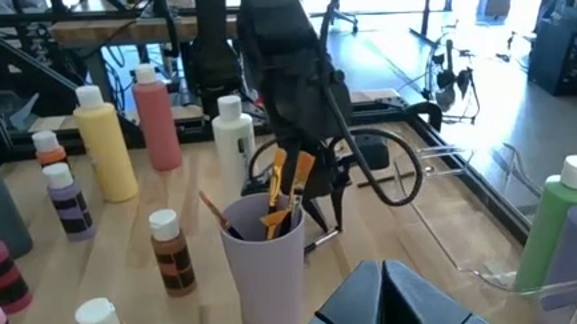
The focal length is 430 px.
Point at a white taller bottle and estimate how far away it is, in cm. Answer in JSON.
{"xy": [233, 123], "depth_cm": 52.9}
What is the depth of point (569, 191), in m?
0.401
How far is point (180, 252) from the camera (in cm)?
45.4
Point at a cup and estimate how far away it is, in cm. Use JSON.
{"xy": [265, 260], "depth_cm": 37.8}
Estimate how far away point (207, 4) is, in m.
0.635
